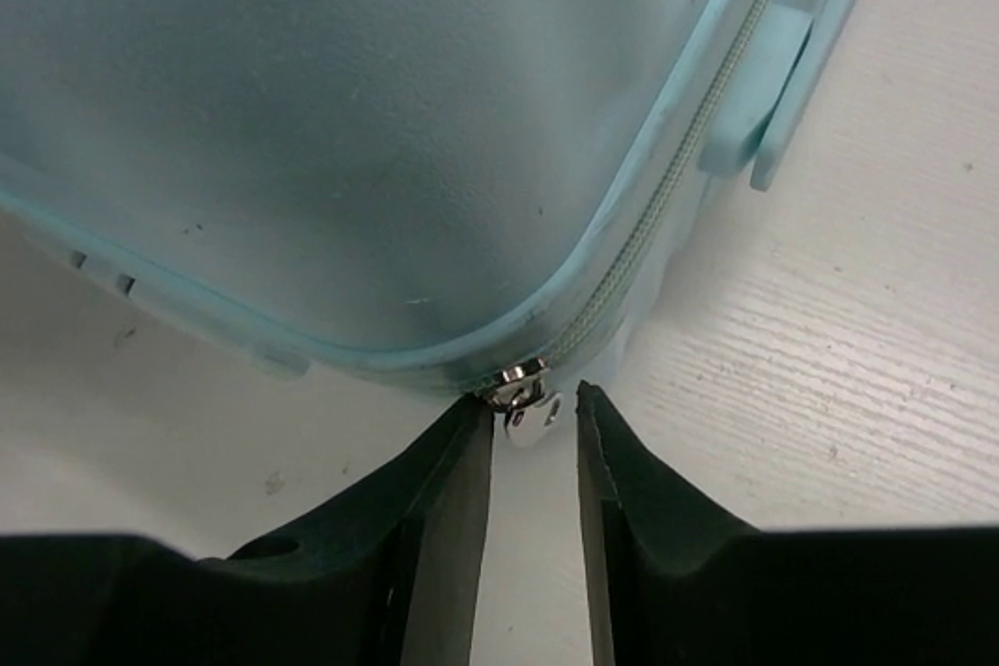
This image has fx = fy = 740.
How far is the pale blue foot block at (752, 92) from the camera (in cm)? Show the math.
Physical span ≈ 4.1 cm
Edge pixels: (717, 174), (790, 8)
Span in the image = √((790 − 717)² + (174 − 8)²) = 181 px
Distance from the camera = focal length × physical span ÷ span in the image = 740 × 4.1 ÷ 181 = 16.8 cm
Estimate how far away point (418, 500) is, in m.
0.09
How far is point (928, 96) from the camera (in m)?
0.27
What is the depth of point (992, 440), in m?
0.23
